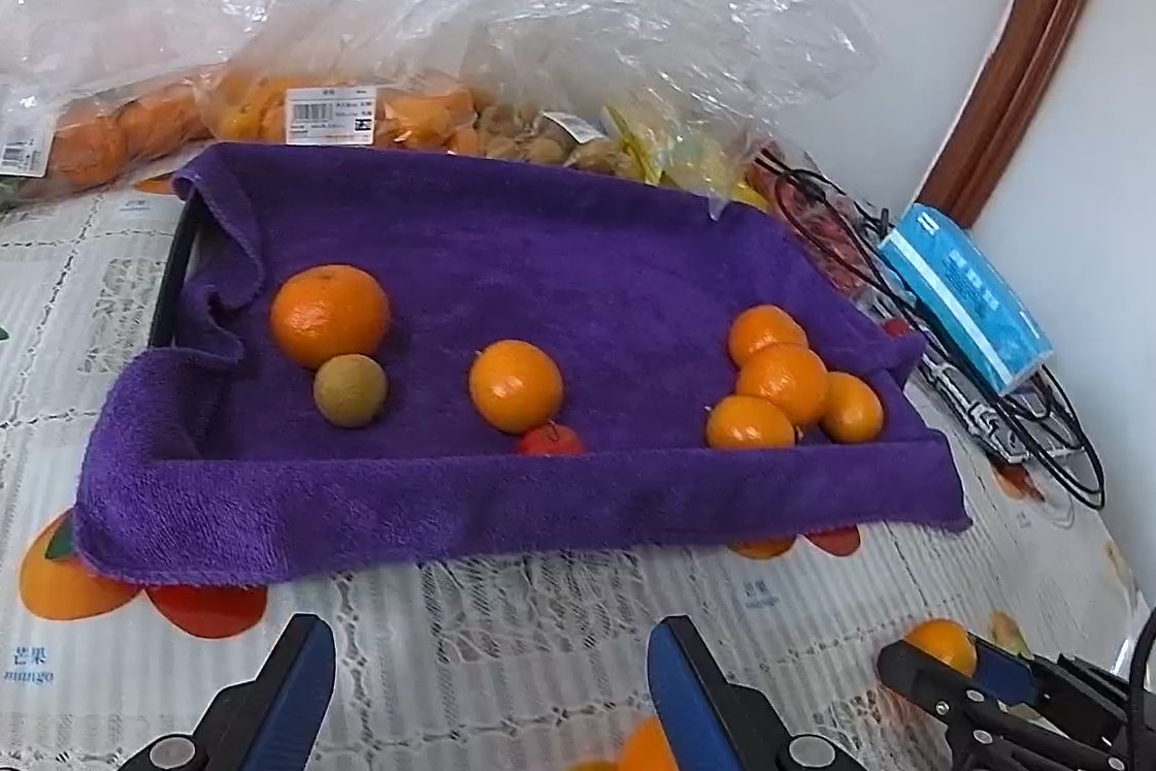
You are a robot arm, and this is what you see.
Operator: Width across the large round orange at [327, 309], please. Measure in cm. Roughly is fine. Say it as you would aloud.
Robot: four centimetres
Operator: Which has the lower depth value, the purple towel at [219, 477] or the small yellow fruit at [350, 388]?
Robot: the purple towel
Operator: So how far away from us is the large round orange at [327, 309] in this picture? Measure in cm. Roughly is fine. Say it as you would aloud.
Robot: twenty-one centimetres
